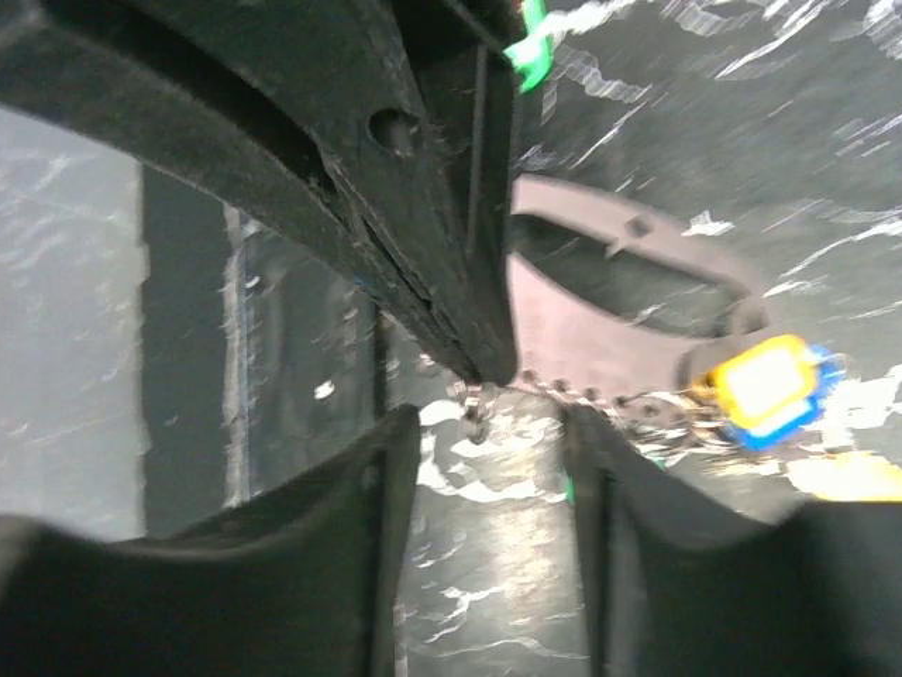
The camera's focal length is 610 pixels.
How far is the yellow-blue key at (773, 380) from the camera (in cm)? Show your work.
Actual size ~ 3.2 cm
Endpoints: (755, 346), (800, 429)
Apparent size = sqrt((800 - 755)**2 + (429 - 346)**2) = 94 px
Distance from the camera = focal length * actual size / apparent size = 610 * 3.2 / 94 = 20.8 cm
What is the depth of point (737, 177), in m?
0.24
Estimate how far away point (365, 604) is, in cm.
10.4
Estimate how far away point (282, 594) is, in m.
0.07
